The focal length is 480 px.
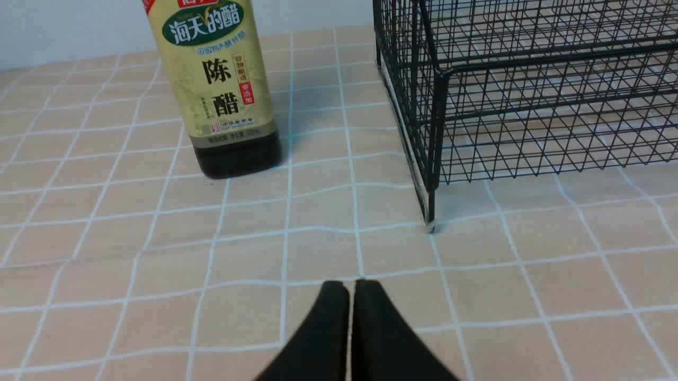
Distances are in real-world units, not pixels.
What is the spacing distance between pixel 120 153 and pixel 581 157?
0.365 metres

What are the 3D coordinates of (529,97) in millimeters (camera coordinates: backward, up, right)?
(-410, 85, 161)

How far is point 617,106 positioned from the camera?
1.296 ft

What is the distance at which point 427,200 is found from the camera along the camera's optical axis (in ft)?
0.988

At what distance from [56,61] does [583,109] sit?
57.0cm

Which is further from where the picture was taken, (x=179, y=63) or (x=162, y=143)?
(x=162, y=143)

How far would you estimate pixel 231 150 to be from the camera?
348 millimetres

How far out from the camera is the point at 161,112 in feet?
1.488

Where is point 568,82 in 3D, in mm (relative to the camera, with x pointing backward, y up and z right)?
(-403, 95, 191)

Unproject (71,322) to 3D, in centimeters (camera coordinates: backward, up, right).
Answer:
(-27.3, -7.2, -15.3)

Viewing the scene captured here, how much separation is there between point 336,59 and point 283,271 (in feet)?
0.960

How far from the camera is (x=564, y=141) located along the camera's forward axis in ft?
1.190

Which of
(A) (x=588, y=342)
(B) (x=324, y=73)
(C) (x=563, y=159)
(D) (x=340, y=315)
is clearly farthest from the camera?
(B) (x=324, y=73)

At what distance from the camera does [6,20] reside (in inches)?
20.76

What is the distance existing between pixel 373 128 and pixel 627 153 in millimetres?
191

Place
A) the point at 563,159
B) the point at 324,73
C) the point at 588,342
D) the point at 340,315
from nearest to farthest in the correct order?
the point at 340,315
the point at 588,342
the point at 563,159
the point at 324,73

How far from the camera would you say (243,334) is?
0.850 feet

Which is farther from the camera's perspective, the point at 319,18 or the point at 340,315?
the point at 319,18

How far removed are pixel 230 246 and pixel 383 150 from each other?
14.4 centimetres

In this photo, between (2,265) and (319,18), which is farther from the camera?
(319,18)

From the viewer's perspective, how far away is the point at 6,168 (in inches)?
15.83

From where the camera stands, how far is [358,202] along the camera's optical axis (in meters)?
0.333

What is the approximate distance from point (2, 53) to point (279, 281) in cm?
49.6
